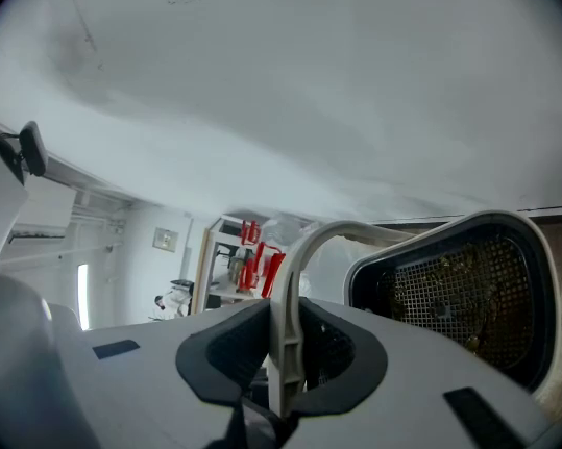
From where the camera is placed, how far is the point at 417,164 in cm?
19.5

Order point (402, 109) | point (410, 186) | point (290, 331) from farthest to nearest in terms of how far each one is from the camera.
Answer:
point (410, 186) > point (402, 109) > point (290, 331)

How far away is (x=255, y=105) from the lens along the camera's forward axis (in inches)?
7.06

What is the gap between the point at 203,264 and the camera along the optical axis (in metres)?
0.868

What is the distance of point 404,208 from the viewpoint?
1.228ft

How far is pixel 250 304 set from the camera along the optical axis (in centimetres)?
9.4

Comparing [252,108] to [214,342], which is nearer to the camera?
[214,342]

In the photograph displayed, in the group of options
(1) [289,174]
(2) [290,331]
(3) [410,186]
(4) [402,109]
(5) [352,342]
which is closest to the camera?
(5) [352,342]

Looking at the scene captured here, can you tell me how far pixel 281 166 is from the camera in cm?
34.5

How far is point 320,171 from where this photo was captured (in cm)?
32.4

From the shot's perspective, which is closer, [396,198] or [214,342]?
[214,342]

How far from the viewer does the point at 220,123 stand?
0.745 feet

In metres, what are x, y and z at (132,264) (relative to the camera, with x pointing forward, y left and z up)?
(2.575, 3.219, -0.870)

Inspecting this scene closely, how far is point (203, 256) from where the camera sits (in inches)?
33.93

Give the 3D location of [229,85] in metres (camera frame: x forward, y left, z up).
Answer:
(0.148, 0.061, 0.170)

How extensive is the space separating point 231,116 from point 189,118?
8.6 centimetres

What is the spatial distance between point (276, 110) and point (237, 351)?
0.248 meters

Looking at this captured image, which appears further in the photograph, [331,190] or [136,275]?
[136,275]

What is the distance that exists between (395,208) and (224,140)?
1.560 ft

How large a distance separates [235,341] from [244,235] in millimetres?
796

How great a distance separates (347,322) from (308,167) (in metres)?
0.305

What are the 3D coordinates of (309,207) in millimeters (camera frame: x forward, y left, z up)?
(667, -122, 72)

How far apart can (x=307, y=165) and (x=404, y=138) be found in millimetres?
188
